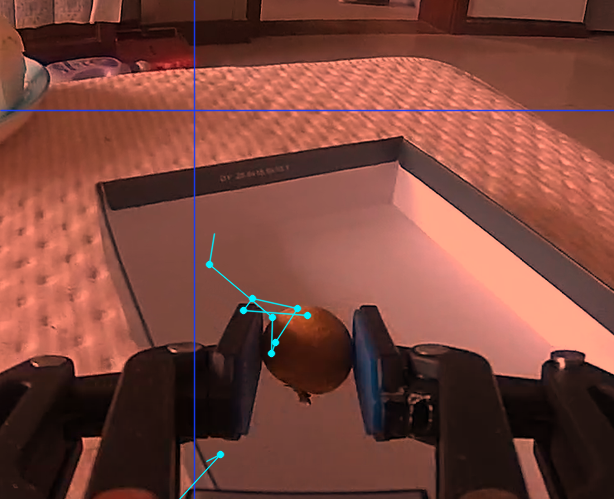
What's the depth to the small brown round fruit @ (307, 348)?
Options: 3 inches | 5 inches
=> 5 inches
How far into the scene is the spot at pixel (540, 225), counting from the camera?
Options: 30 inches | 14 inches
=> 14 inches
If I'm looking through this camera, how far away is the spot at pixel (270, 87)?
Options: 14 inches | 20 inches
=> 20 inches
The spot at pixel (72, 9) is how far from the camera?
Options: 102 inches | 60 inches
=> 60 inches
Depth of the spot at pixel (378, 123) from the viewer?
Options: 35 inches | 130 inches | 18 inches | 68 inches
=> 18 inches
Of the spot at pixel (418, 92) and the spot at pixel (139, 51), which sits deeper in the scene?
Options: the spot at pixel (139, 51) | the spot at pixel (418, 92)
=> the spot at pixel (139, 51)
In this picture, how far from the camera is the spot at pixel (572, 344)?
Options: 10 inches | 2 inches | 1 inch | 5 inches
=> 10 inches
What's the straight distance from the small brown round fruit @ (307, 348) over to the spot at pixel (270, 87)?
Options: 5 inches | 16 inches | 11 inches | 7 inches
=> 16 inches
